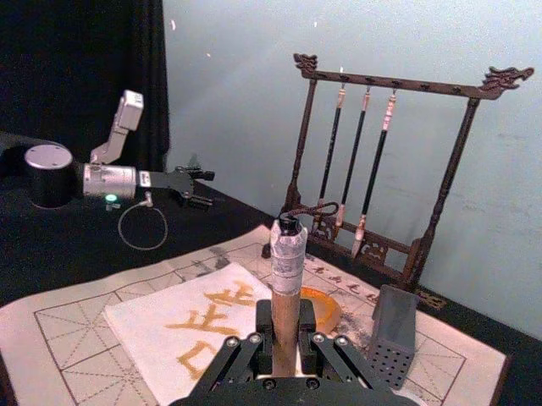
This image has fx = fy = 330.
Input: Please tell me the depth of the surface at (510, 150) as seen from the camera.
Output: 0.498 m
Input: How much distance separates the camera from the surface at (186, 133)?
Output: 1.059 m
Input: What's the camera's distance to the surface at (162, 162)?
Output: 1.164 m
Input: Distance to the surface at (291, 43) exceeds distance to the surface at (257, 353) by how much?
Output: 0.600 m
Input: What's the distance from my viewpoint to the surface at (485, 134)?
Output: 0.516 m
